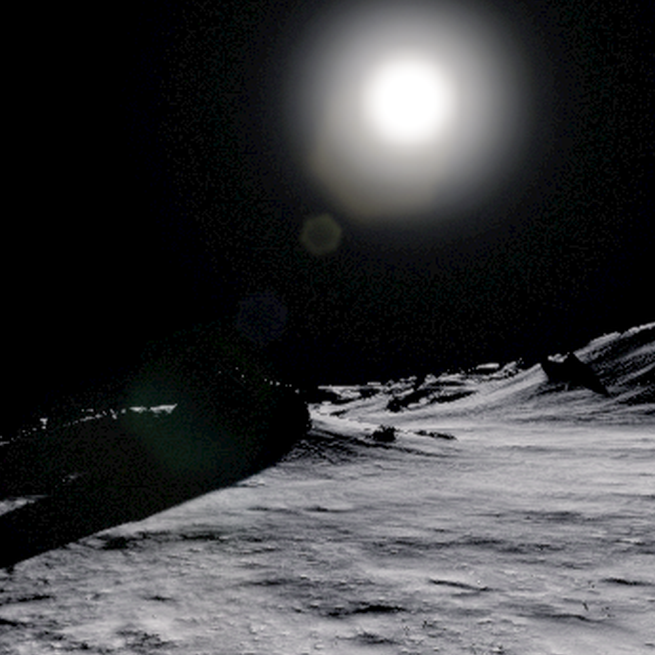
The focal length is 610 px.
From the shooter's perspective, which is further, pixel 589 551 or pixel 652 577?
pixel 589 551

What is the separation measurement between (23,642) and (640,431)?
40.0 meters

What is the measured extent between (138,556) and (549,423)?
4140 cm

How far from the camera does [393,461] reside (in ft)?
79.0

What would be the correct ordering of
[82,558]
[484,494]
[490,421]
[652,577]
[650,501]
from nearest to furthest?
[652,577]
[82,558]
[650,501]
[484,494]
[490,421]

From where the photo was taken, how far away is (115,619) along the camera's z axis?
888cm

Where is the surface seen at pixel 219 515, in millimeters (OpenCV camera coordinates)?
(-2786, 4716, 15841)

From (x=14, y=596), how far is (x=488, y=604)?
783cm

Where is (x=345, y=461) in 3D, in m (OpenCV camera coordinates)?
(0.61, 5.10, 24.10)

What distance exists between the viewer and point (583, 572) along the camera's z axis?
9915 millimetres

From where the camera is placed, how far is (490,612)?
8.23 meters

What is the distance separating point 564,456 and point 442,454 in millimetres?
5152

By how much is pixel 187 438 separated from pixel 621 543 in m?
19.1

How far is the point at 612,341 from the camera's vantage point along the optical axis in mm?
81569

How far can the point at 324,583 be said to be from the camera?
9.85m

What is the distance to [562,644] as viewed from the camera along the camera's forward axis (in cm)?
712

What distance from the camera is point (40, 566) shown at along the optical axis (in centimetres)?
1262

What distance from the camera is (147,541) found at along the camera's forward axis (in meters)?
13.8

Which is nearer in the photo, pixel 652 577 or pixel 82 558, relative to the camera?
pixel 652 577

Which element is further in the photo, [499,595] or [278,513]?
[278,513]

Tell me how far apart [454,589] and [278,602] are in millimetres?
2515

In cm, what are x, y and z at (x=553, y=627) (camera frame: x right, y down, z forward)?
(260, 347, 764)

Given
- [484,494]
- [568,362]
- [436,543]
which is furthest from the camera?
[568,362]
